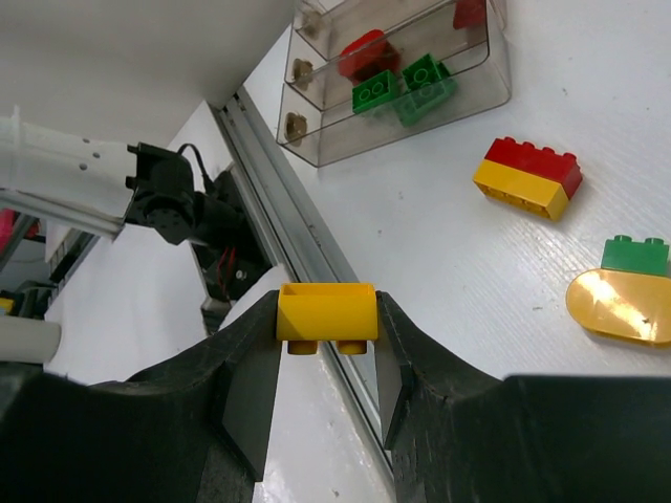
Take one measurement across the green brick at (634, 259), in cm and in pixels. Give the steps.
True size ≈ 1.8 cm
Edge pixels: (633, 272), (636, 241)
Apparent size = √((636 − 633)² + (272 − 241)²) = 31 px
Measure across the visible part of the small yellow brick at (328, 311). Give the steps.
True size ≈ 1.8 cm
Edge pixels: (328, 283), (328, 341)
Apparent size = 341 − 283 = 58 px
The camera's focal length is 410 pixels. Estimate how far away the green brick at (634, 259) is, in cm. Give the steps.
Depth = focal length × true size ÷ apparent size = 410 × 1.8 ÷ 31 = 23.8 cm
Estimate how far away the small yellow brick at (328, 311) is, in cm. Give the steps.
Depth = focal length × true size ÷ apparent size = 410 × 1.8 ÷ 58 = 12.7 cm
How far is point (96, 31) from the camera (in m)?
0.574
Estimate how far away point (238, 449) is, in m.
0.084
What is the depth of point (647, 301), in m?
0.230
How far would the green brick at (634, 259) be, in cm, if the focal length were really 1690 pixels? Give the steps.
Depth = focal length × true size ÷ apparent size = 1690 × 1.8 ÷ 31 = 98.1 cm
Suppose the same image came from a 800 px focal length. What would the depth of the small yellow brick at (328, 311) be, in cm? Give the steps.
Depth = focal length × true size ÷ apparent size = 800 × 1.8 ÷ 58 = 24.8 cm
